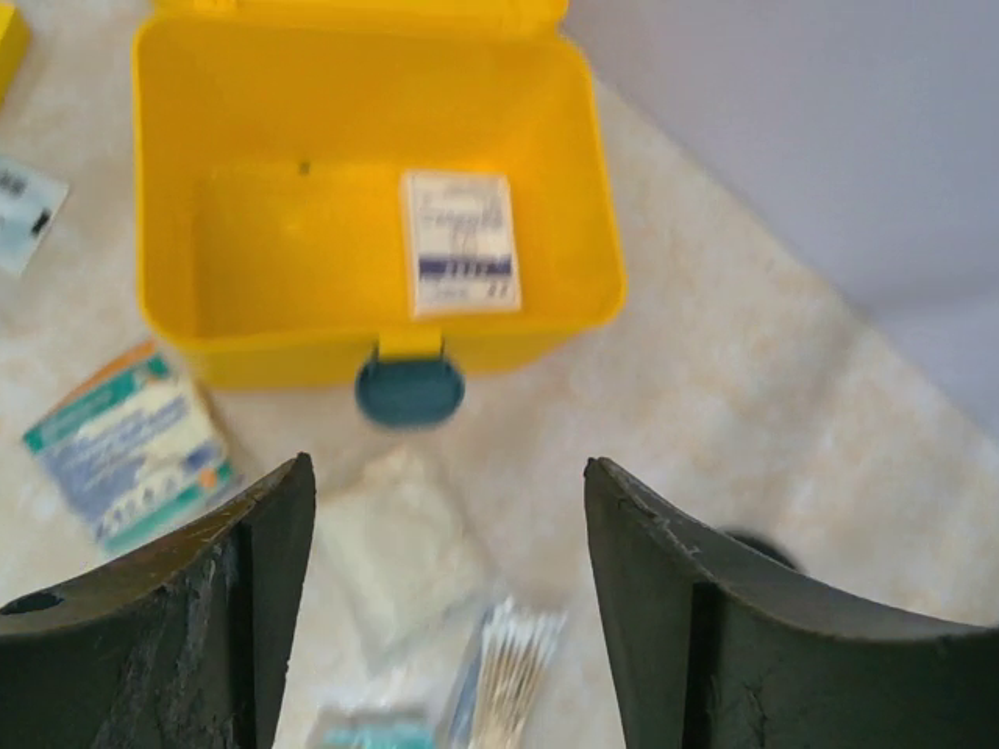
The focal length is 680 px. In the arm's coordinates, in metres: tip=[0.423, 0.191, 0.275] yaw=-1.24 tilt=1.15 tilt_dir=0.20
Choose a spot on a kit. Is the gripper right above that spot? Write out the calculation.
Kit: pixel (273, 347)
Where the gripper would land: (341, 523)
Gap right in the image ≈ -0.041 m
Gap up in the image ≈ 0.067 m
Image right, in the arm's axes = (cos(yaw), sin(yaw)) = (cos(-1.24), sin(-1.24)) = (0.325, -0.946)
Image up, in the arm's axes = (-sin(yaw), cos(yaw)) = (0.946, 0.325)
Move = gap right × image right + gap up × image up = -0.041 × (0.325, -0.946) + 0.067 × (0.946, 0.325) = (0.050, 0.061) m
Goal = tip + move = (0.423, 0.191) + (0.050, 0.061) = (0.473, 0.252) m
Distance to move = √(0.050² + 0.061²) = 0.079 m
Lined up (within 0.02 m)? 0.079 ≥ 0.02, so no
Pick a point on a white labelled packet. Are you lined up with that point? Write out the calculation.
White labelled packet: pixel (461, 242)
Where the gripper would land: (341, 523)
Gap right in the image ≈ 0.064 m
Gap up in the image ≈ 0.169 m
Image right, in the arm's axes = (cos(yaw), sin(yaw)) = (cos(-1.24), sin(-1.24)) = (0.325, -0.946)
Image up, in the arm's axes = (-sin(yaw), cos(yaw)) = (0.946, 0.325)
Move = gap right × image right + gap up × image up = 0.064 × (0.325, -0.946) + 0.169 × (0.946, 0.325) = (0.181, -0.006) m
Goal = tip + move = (0.423, 0.191) + (0.181, -0.006) = (0.604, 0.185) m
Distance to move = √(0.181² + (-0.006)²) = 0.181 m
Lined up (within 0.02 m)? 0.181 ≥ 0.02, so no
